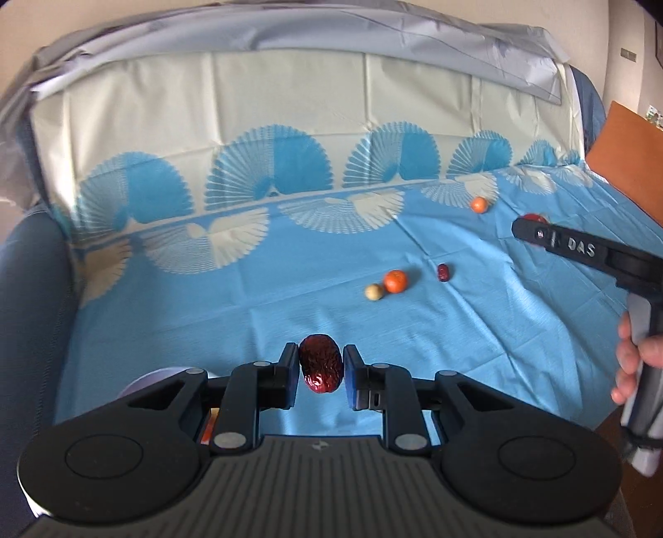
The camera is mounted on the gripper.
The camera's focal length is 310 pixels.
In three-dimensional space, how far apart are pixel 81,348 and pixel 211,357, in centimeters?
23.7
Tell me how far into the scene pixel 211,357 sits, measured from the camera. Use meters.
0.387
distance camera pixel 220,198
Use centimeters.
57.9
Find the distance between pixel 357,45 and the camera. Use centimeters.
49.5
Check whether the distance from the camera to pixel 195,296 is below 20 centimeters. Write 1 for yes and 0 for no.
0
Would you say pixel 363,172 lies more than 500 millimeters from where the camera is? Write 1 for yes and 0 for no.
1
